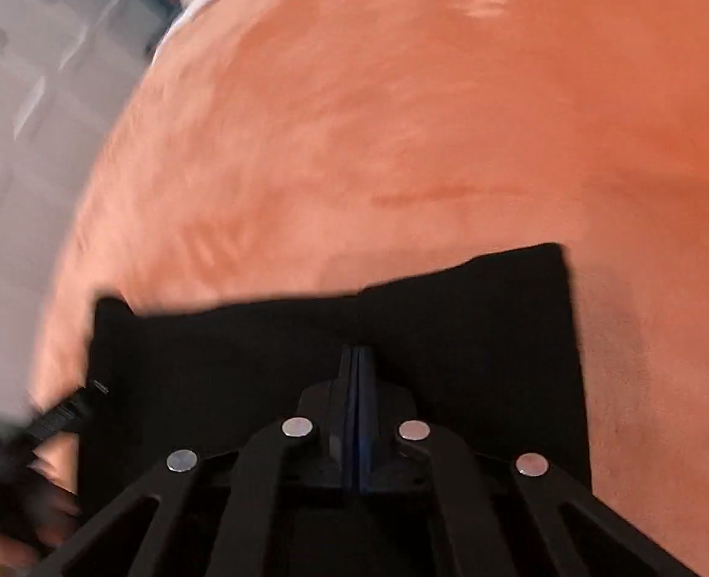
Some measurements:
Guess how far pixel (645, 330) is from the lens.
A) 10.5 centimetres
B) 23.9 centimetres
C) 36.0 centimetres
D) 15.8 centimetres

A)

Tell me how far it is between pixel (614, 477) and pixel (673, 140).
A) 62.8 centimetres
B) 14.3 centimetres
C) 6.8 centimetres
D) 30.0 centimetres

B)

Pixel (581, 196) is how far from the camera?
A) 43.8 centimetres
B) 24.2 centimetres
C) 13.4 centimetres
D) 7.4 centimetres

C)

